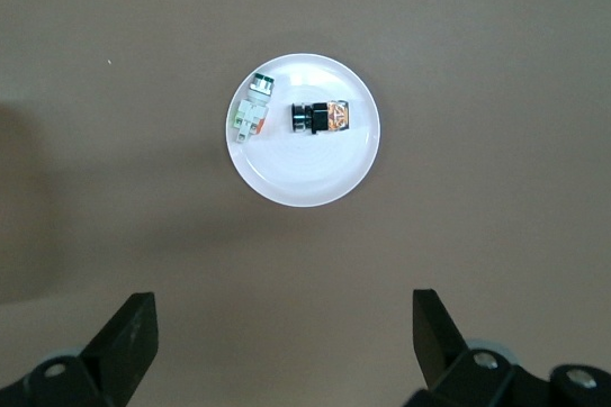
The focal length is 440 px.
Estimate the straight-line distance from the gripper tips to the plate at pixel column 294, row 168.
About 379 millimeters.
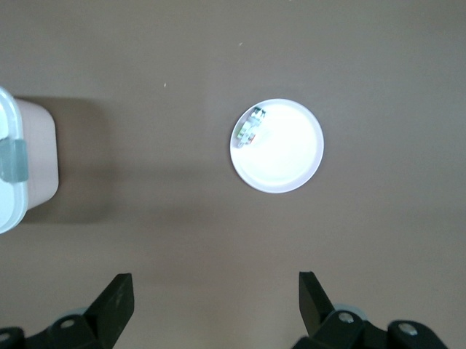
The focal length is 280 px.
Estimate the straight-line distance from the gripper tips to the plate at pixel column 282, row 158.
About 435 millimeters.
